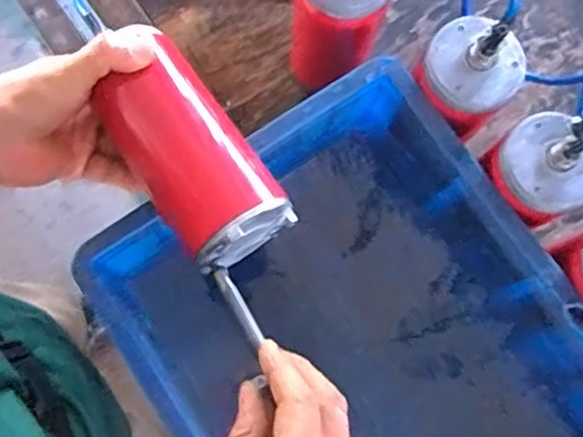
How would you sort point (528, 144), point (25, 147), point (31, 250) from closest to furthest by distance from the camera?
point (25, 147), point (528, 144), point (31, 250)

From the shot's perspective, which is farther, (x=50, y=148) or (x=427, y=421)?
(x=427, y=421)

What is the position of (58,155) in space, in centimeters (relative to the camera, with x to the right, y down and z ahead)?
(-16.3, -4.4, 45.5)

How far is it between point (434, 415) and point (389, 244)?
0.157m

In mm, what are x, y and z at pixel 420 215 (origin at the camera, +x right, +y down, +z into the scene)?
(114, -3, 599)

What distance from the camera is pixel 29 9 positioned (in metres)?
0.650

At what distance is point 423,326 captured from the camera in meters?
0.618

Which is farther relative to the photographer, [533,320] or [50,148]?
[533,320]

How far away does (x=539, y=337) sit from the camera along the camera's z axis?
0.570 metres

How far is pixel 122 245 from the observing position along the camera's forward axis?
49.4cm

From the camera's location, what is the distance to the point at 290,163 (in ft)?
1.967

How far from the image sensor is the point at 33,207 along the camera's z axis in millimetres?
1343

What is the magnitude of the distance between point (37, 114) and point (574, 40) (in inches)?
21.21

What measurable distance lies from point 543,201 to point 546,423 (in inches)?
7.70

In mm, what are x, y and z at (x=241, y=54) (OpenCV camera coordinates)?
(-51, -166, 668)

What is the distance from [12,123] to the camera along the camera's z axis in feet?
1.357

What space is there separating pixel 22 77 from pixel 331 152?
279 millimetres

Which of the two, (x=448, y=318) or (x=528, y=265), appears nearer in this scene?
(x=528, y=265)

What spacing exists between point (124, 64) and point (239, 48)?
0.856 feet

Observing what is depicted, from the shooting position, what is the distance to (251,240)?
0.455m

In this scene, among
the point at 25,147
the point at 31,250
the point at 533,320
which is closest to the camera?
the point at 25,147

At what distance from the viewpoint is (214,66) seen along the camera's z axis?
2.180 feet

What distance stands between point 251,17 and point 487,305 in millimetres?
362
